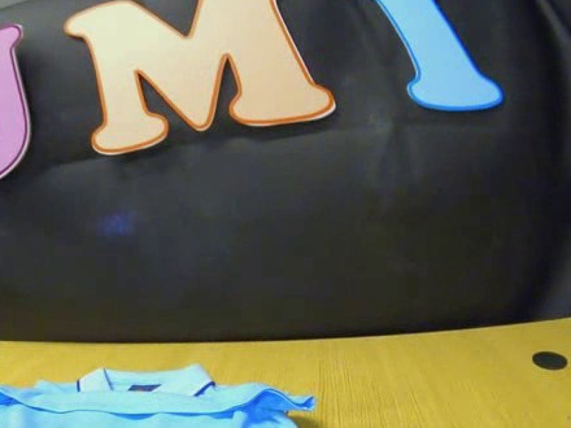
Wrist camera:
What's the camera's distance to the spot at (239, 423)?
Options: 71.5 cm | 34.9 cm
34.9 cm
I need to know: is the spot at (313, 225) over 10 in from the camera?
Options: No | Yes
Yes
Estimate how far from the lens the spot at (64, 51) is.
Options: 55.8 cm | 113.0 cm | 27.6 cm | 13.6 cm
55.8 cm
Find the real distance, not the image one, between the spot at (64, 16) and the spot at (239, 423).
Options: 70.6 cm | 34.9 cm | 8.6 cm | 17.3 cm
70.6 cm
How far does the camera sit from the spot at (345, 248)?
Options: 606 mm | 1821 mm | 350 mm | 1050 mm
606 mm
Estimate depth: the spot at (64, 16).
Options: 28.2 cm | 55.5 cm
55.5 cm
